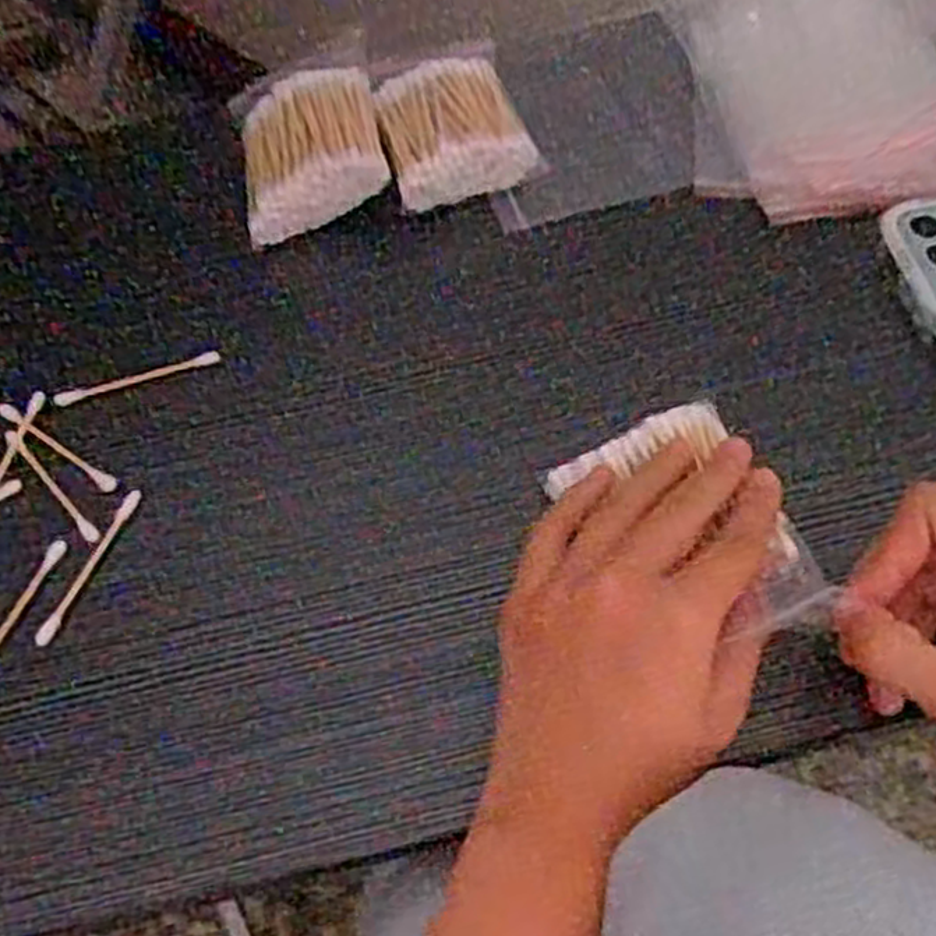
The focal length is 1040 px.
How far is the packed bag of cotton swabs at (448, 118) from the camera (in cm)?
48.2
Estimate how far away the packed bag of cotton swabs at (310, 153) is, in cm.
48.3
